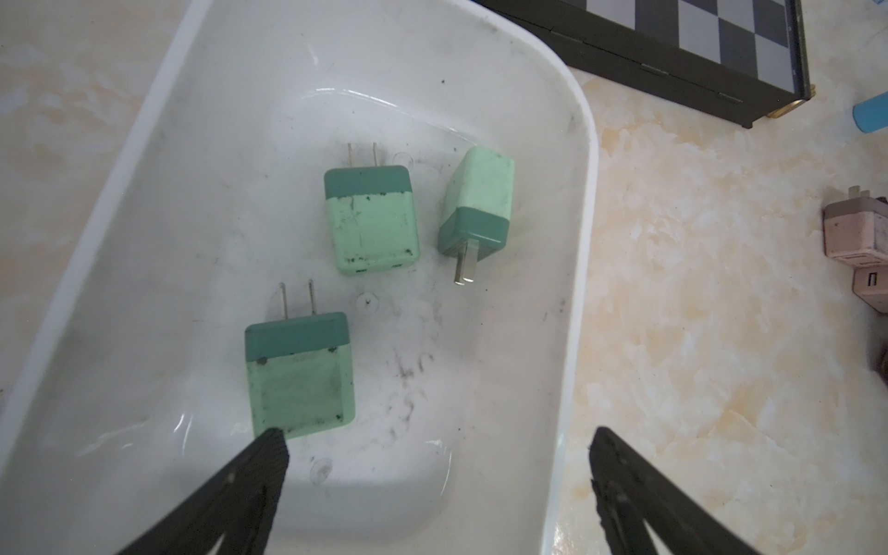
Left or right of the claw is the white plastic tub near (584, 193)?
Right for the white plastic tub near (584, 193).

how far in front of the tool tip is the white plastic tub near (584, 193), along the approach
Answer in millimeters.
Approx. 70 millimeters.

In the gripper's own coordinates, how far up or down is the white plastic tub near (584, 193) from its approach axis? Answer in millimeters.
Move the gripper 57 millimeters up.

